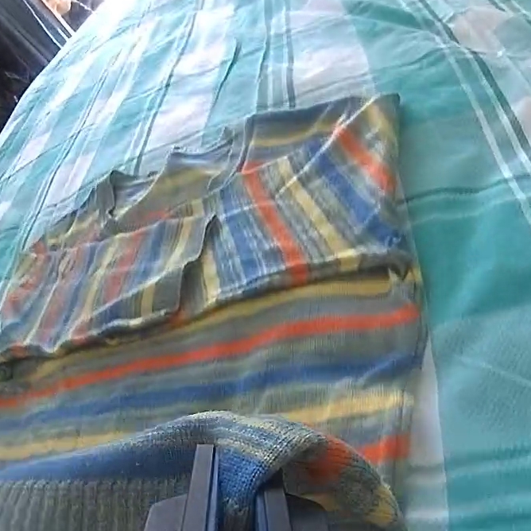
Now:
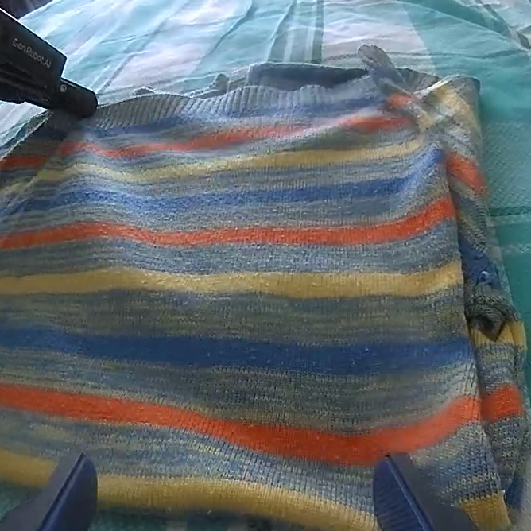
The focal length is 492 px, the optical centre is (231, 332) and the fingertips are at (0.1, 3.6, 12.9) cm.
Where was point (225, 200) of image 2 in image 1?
[245, 234]
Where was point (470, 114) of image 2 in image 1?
[388, 128]
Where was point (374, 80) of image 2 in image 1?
[328, 116]
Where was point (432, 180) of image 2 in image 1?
[362, 190]
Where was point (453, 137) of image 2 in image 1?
[377, 151]
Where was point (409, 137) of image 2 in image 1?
[349, 160]
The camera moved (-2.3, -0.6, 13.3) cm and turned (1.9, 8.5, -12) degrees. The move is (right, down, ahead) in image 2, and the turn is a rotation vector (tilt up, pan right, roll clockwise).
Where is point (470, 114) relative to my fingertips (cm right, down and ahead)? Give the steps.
Match in image 1: (388, 128)
Lens distortion: too large to triangulate
Depth by eye ~ 19.3 cm
Right of the camera ~ 11.1 cm
Down from the camera ~ -10.1 cm
From the fingertips = (right, down, depth) - fingertips = (11.1, -10.1, 19.3) - (0.1, 3.6, 12.9) = (11.0, -13.7, 6.4) cm
Would closing now pinch that exact spot? no
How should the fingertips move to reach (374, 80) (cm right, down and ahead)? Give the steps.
Match in image 1: (328, 116)
Lens distortion: noticeable, but triangulation still works here
Corrected for the turn = (328, 116) rotated by (-1.9, -8.5, 12) degrees = (293, 156)
Shift in x = 293 - 374 = -81 px
Pixels from centre = 293 - 231 = 62 px
Depth = (focal length * move right - pixels from centre * move ahead) / shift = (492 * (-2.3) - 62 * 13.3) / (-81) = (-1131.6 - 824.6) / (-81) = -1956.2 / (-81) = 24.2 cm
Right of the camera ~ 8.1 cm
Down from the camera ~ -14.2 cm
From the fingertips = (right, down, depth) - fingertips = (8.1, -14.2, 24.2) - (0.1, 3.6, 12.9) = (8.0, -17.8, 11.3) cm
Would closing now pinch that exact spot? no
